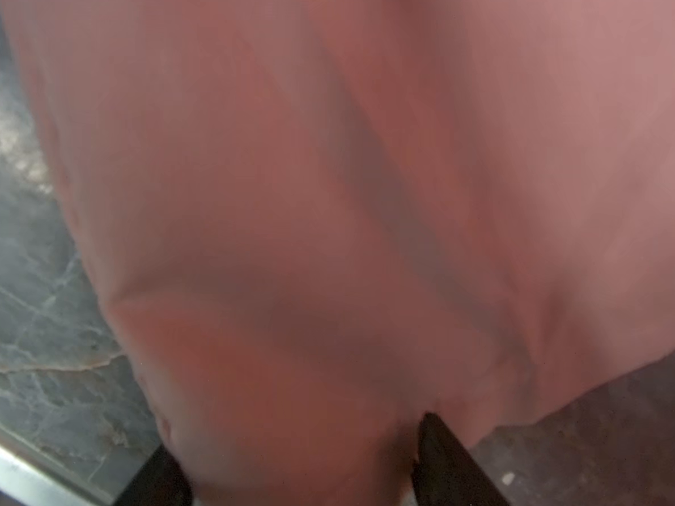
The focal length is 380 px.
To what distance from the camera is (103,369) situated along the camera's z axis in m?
0.086

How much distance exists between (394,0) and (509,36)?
30 millimetres

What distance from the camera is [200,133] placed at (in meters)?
0.074

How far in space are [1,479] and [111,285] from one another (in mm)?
55

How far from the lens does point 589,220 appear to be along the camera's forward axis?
0.378ft

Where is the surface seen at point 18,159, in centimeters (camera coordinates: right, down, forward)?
(-6.3, -1.7, 6.9)

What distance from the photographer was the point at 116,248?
0.074 meters

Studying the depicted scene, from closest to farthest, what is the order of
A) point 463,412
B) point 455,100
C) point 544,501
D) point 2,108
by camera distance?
point 2,108 → point 455,100 → point 463,412 → point 544,501

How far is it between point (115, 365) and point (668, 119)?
0.517 ft

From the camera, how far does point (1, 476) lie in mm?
86

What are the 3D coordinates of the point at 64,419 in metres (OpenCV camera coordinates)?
(-0.064, 0.036, 0.087)

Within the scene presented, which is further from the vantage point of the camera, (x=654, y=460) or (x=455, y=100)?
(x=654, y=460)

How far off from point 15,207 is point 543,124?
12.4cm

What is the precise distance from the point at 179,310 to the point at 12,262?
36 millimetres

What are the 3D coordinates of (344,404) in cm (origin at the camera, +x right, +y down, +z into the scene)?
(0.1, 3.4, 9.7)

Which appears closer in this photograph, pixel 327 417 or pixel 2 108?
pixel 2 108

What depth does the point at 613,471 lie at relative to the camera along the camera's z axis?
0.518ft

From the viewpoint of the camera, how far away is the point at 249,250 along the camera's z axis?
0.082m

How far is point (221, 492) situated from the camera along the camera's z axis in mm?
86

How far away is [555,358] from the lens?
0.126m

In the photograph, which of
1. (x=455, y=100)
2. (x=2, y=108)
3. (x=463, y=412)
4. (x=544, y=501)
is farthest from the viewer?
(x=544, y=501)

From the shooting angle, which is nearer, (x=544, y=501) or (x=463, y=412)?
(x=463, y=412)

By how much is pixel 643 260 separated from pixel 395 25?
10.1cm
